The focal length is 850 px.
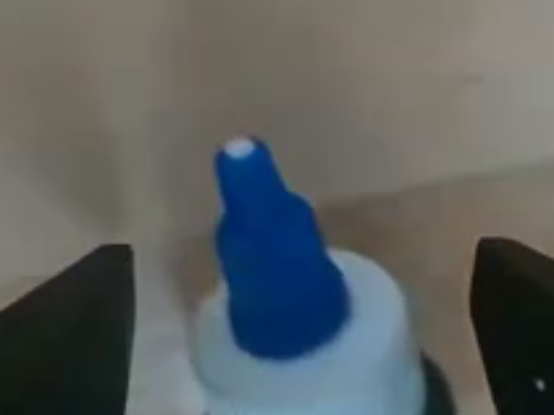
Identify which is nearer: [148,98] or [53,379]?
[53,379]

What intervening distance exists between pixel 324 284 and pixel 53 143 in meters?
0.037

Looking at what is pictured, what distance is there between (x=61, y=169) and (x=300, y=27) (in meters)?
0.034

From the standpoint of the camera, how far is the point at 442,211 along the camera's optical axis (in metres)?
0.119

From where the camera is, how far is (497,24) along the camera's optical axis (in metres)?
0.102

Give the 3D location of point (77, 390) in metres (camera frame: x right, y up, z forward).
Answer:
(-0.019, -0.017, 0.080)

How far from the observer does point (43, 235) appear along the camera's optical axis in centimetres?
11.0

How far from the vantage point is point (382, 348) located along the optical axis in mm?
93

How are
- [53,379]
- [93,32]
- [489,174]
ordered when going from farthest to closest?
[489,174] → [93,32] → [53,379]

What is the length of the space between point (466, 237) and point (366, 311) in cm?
3.4

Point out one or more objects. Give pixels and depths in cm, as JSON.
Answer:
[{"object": "blue bottle", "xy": [308, 395], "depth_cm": 9.1}]

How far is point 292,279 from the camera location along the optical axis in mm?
90

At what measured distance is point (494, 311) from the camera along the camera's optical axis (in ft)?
0.336

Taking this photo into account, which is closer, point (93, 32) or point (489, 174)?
point (93, 32)

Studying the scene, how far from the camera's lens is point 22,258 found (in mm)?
112

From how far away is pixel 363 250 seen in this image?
12.1cm

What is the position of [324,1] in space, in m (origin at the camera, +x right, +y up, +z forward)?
(0.005, 0.024, 0.097)
